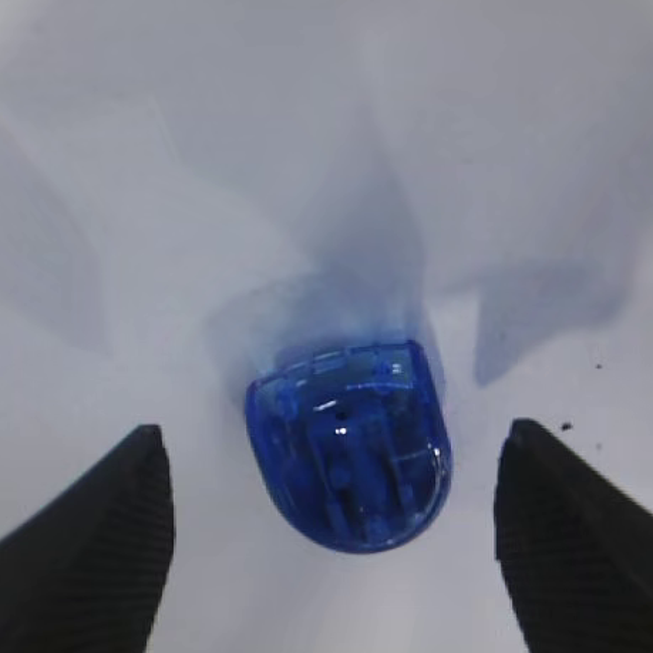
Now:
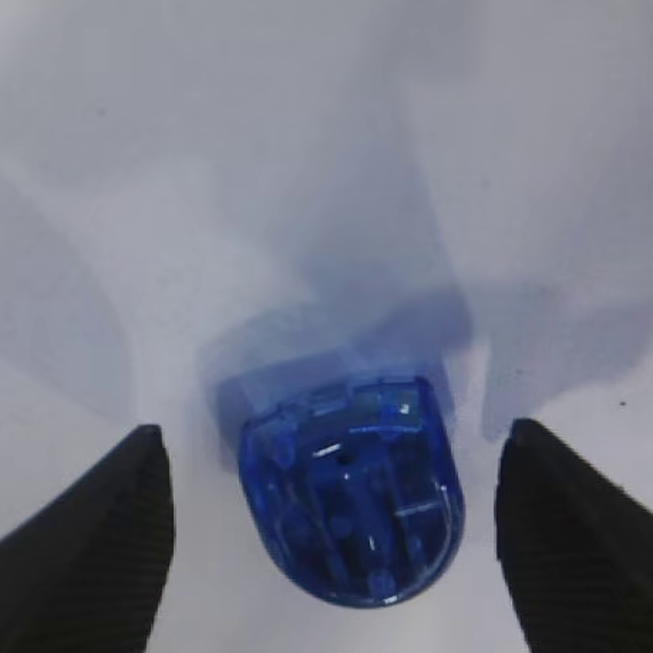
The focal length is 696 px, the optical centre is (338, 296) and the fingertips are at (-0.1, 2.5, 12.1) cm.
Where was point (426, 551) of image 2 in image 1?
[417, 500]
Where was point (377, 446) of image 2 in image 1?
[372, 401]
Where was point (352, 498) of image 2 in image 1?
[349, 450]
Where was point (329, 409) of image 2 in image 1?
[329, 368]
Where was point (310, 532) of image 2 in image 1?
[312, 483]
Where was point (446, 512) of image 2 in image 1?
[435, 463]
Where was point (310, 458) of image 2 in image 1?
[311, 412]
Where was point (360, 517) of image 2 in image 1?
[357, 468]
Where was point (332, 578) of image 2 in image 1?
[331, 526]
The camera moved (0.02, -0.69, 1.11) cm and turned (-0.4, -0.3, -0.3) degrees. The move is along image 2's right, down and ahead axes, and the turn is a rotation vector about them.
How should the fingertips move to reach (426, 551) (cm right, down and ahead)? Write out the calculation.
Match in image 1: (417, 500)
Lens distortion: small
Corrected for the turn = (417, 500) rotated by (0.4, 0.3, 0.3) degrees = (419, 495)
Parallax in y = 495 - 551 = -56 px
Pixels from centre = 495 - 296 = 199 px
Depth = (focal length * move down - pixels from centre * move ahead) / parallax = (696 * (-0.69) - 199 * 1.11) / (-56) = (-480.24 - 220.89) / (-56) = -701.13 / (-56) = 12.5 cm
Right of the camera = (x - centre x) * depth / focal length = (426 - 338) * 12.5 / 696 = 1.6 cm
Down from the camera = (y - centre y) * depth / focal length = (551 - 296) * 12.5 / 696 = 4.6 cm
Offset = (right, down, depth) - fingertips = (1.6, 4.6, 12.5) - (-0.1, 2.5, 12.1) = (1.7, 2.1, 0.4) cm
If I closed now, would that point be between the fingertips? no
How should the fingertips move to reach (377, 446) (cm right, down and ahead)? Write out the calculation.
Match in image 1: (372, 401)
Lens distortion: small
Corrected for the turn = (372, 401) rotated by (0.4, 0.3, 0.3) degrees = (375, 396)
Parallax in y = 396 - 446 = -50 px
Pixels from centre = 396 - 296 = 100 px
Depth = (focal length * move down - pixels from centre * move ahead) / parallax = (696 * (-0.69) - 100 * 1.11) / (-50) = (-480.24 - 111) / (-50) = -591.24 / (-50) = 11.8 cm
Right of the camera = (x - centre x) * depth / focal length = (377 - 338) * 11.8 / 696 = 0.7 cm
Down from the camera = (y - centre y) * depth / focal length = (446 - 296) * 11.8 / 696 = 2.5 cm
Offset = (right, down, depth) - fingertips = (0.7, 2.5, 11.8) - (-0.1, 2.5, 12.1) = (0.8, 0.0, -0.3) cm
If I closed now, would that point be between the fingertips? yes
